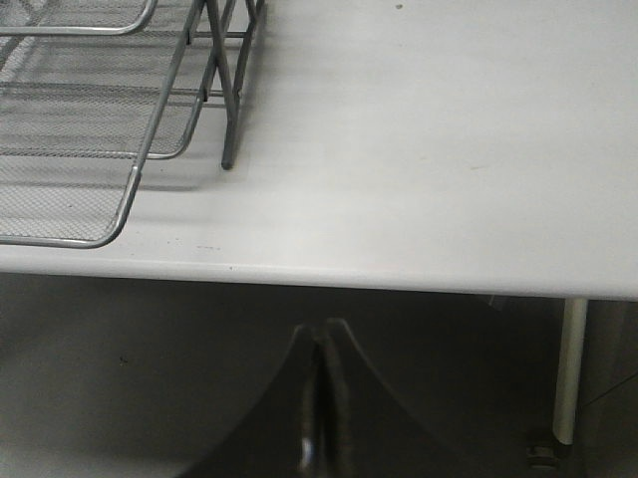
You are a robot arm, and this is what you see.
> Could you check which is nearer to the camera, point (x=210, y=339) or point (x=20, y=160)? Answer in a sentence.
In the depth comparison of point (x=210, y=339) and point (x=20, y=160), the closer one is point (x=20, y=160).
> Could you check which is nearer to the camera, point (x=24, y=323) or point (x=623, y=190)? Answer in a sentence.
In the depth comparison of point (x=24, y=323) and point (x=623, y=190), the closer one is point (x=623, y=190).
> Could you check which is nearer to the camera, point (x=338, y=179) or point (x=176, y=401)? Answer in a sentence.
In the depth comparison of point (x=338, y=179) and point (x=176, y=401), the closer one is point (x=338, y=179).
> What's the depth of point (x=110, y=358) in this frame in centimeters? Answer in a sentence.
Along the camera's viewing axis, point (x=110, y=358) is 116.7 cm out.
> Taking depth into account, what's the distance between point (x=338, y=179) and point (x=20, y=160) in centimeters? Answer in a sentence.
From point (x=338, y=179) to point (x=20, y=160) it is 32.9 cm.
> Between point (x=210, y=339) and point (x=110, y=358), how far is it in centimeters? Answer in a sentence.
The distance from point (x=110, y=358) to point (x=210, y=339) is 23.9 cm.
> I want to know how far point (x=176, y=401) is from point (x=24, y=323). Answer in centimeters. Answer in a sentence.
Point (x=176, y=401) and point (x=24, y=323) sit about 45.3 cm from each other.
